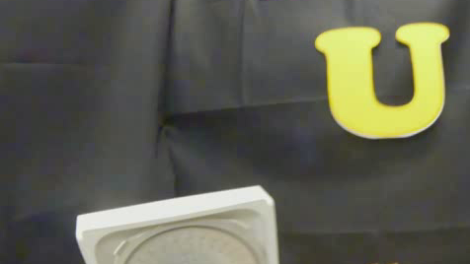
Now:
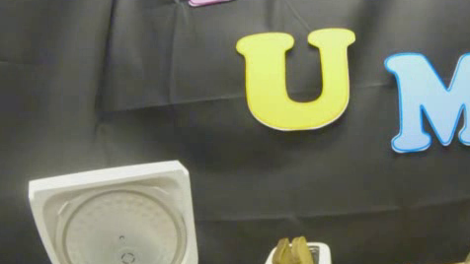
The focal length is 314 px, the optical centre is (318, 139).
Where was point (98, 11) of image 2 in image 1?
[156, 7]
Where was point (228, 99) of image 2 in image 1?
[309, 102]
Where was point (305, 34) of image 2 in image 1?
[393, 30]
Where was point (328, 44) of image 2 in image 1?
[419, 41]
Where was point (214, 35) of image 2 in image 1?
[290, 31]
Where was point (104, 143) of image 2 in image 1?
[169, 148]
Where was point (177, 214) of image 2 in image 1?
[257, 247]
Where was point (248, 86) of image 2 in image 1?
[331, 87]
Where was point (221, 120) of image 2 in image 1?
[301, 125]
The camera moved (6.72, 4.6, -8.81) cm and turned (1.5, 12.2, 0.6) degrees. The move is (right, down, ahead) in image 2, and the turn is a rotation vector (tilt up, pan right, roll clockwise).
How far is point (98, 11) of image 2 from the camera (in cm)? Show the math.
In image 1: (156, 7)
Lens distortion: too large to triangulate
Depth ~ 84.5 cm
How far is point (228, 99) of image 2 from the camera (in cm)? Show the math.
In image 1: (309, 102)
Lens distortion: too large to triangulate
Depth ~ 90.7 cm
